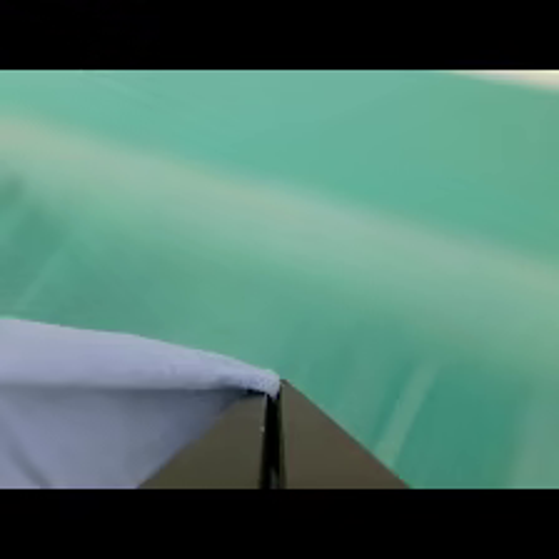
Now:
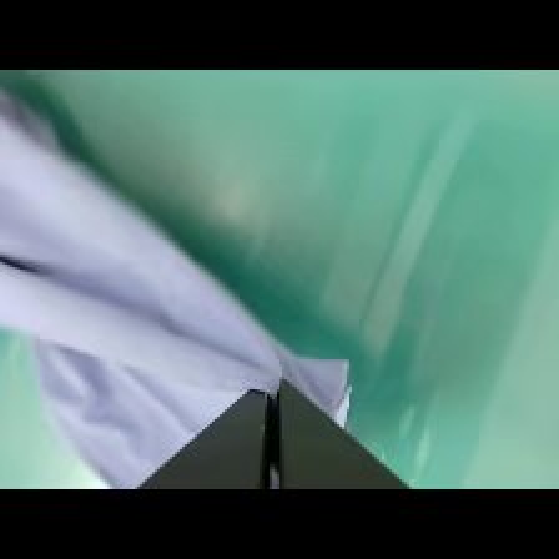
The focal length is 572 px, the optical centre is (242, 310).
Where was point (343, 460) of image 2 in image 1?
on the gripper
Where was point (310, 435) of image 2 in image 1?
on the gripper
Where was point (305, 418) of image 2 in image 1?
on the gripper
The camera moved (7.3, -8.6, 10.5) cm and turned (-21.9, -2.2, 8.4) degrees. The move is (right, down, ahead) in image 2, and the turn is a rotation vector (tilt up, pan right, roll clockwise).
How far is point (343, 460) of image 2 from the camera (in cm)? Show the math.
In image 1: it moves with the camera, so can't triangulate
Estimated depth ≈ 11.6 cm
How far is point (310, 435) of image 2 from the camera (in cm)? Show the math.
In image 1: it moves with the camera, so can't triangulate
Estimated depth ≈ 12.8 cm
